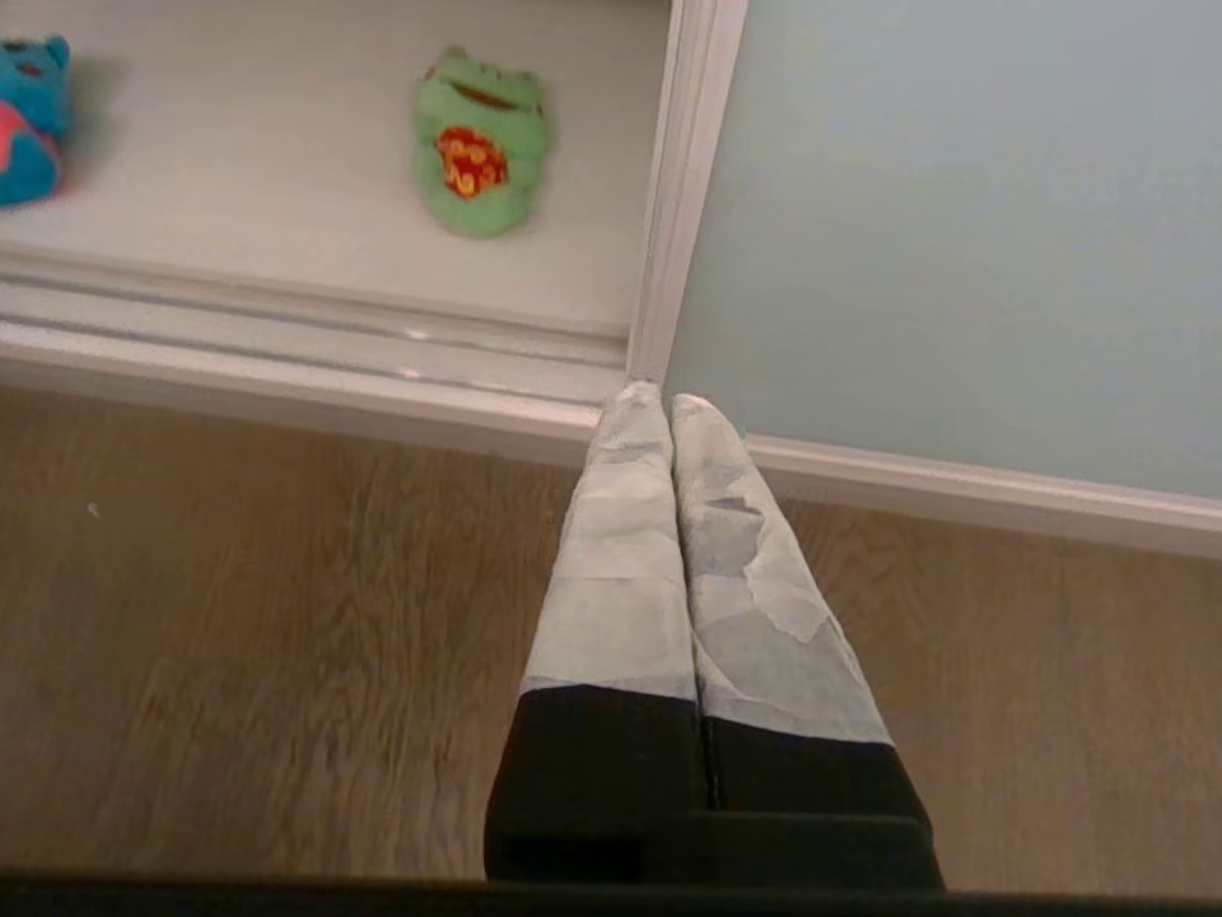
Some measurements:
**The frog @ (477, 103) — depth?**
It's 29 inches away.

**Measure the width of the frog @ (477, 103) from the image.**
Somewhere near 5 inches.

